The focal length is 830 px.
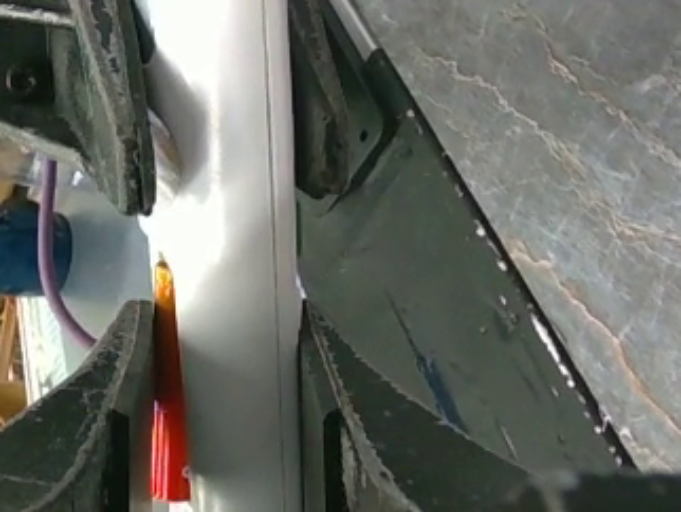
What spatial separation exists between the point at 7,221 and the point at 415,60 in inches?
18.77

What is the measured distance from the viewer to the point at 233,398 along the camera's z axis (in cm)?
12.3

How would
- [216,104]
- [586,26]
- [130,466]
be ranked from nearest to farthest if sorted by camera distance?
1. [130,466]
2. [216,104]
3. [586,26]

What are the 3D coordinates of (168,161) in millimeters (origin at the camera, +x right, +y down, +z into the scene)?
(-25, -13, 116)

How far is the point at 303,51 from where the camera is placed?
11.8 cm

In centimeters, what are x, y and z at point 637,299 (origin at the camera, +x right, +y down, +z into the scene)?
(10.0, 1.4, 29.6)

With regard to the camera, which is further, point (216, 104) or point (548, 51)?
point (548, 51)

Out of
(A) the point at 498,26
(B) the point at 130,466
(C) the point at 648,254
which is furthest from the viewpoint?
(A) the point at 498,26

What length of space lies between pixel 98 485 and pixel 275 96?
60mm

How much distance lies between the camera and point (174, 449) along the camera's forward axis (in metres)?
0.128

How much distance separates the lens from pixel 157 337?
0.127 metres

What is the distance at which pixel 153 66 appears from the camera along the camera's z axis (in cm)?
11.6

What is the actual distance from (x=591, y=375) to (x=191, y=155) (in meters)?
0.229

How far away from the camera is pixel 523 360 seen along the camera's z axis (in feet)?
1.090

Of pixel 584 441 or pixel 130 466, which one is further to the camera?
pixel 584 441

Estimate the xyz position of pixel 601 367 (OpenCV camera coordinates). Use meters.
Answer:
(0.090, 0.038, 0.305)

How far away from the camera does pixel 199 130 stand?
0.114m

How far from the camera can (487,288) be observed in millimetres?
350

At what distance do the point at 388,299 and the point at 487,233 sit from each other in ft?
0.214

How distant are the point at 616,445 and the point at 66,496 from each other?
0.263 meters

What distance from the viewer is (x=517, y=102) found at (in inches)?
13.62

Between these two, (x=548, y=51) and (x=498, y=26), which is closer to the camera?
(x=548, y=51)
